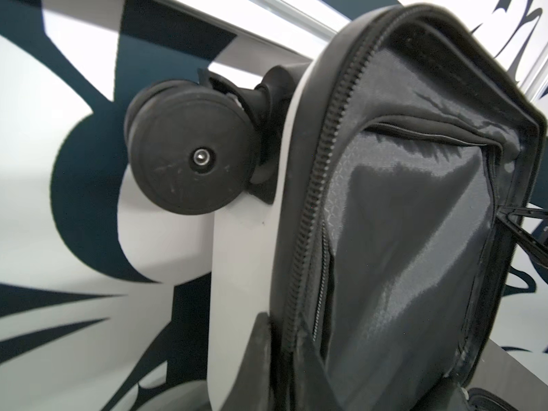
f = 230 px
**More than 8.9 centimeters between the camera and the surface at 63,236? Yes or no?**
Yes.

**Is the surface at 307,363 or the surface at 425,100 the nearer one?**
The surface at 307,363.

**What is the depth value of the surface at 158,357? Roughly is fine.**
~27 centimeters.

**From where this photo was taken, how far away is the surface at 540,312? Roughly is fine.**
~53 centimeters.

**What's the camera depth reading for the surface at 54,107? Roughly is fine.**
~13 centimeters.

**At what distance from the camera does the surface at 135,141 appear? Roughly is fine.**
~9 centimeters.

